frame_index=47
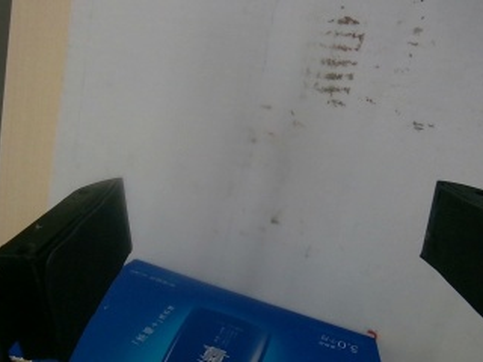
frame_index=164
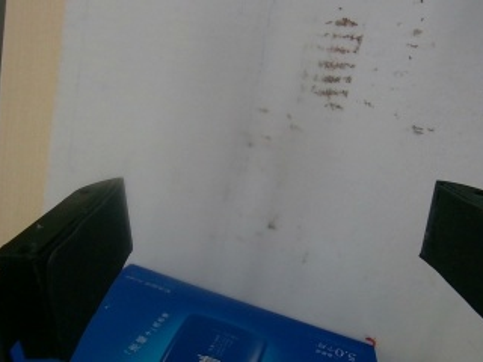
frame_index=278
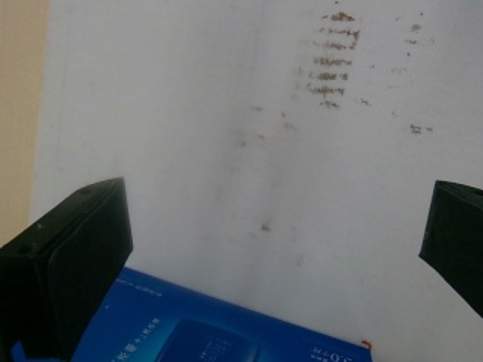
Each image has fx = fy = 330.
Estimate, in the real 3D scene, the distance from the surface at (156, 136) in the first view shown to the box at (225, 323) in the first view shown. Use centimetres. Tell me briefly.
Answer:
~18.2 centimetres
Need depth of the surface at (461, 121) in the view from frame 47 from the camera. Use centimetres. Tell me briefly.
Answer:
It's roughly 25.7 centimetres from the lens.
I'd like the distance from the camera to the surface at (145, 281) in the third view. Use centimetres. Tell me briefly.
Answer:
Somewhere near 30.8 centimetres.
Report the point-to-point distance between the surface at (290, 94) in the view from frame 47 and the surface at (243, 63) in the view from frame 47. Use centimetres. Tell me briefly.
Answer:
5.0 centimetres or so.
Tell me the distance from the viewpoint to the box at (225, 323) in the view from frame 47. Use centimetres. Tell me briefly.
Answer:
Roughly 26.2 centimetres from the viewpoint.
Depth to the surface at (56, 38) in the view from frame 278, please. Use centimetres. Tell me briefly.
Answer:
The depth is 30.9 centimetres.
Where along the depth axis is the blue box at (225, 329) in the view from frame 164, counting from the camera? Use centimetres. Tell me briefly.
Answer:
The blue box at (225, 329) in the view from frame 164 sits about 26.2 centimetres away.
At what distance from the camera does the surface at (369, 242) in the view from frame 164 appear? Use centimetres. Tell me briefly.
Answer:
Estimated at 27.8 centimetres.
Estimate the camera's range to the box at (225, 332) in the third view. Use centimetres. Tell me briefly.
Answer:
Somewhere near 25.9 centimetres.
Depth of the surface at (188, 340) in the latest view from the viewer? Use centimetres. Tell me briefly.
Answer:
Around 24.2 centimetres.
